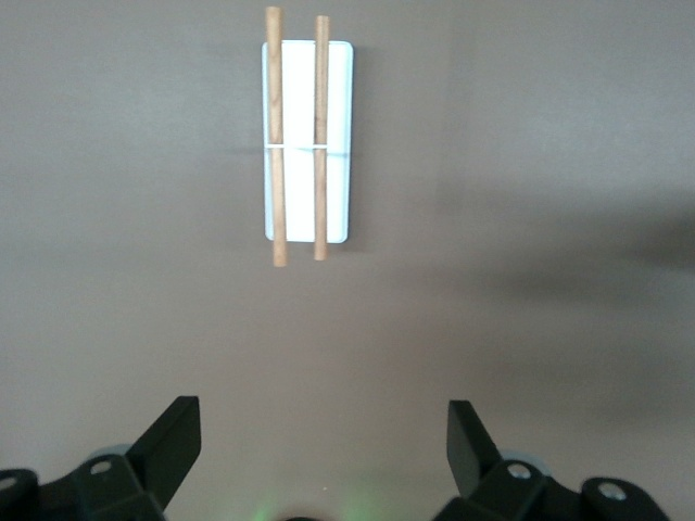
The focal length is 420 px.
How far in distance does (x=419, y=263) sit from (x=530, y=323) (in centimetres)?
17.5

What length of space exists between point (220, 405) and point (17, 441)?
32.4 centimetres

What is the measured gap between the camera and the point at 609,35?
477 mm

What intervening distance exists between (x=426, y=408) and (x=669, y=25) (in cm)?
55.6

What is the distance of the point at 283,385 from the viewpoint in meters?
0.602

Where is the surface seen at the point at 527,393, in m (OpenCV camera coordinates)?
(0.251, 0.182, 0.595)

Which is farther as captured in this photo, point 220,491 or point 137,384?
point 220,491

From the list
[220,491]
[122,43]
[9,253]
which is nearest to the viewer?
[122,43]

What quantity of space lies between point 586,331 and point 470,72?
1.224ft

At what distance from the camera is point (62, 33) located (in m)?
0.492

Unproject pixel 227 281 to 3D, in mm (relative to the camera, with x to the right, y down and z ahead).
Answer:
(-166, 22, 566)

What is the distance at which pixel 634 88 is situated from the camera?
491 millimetres

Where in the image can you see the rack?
(308, 140)

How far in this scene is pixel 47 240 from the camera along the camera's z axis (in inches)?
21.90

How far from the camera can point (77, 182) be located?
536mm

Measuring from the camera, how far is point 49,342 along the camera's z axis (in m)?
0.594

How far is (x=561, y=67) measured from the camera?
1.599 feet

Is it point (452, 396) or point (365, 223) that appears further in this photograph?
point (452, 396)
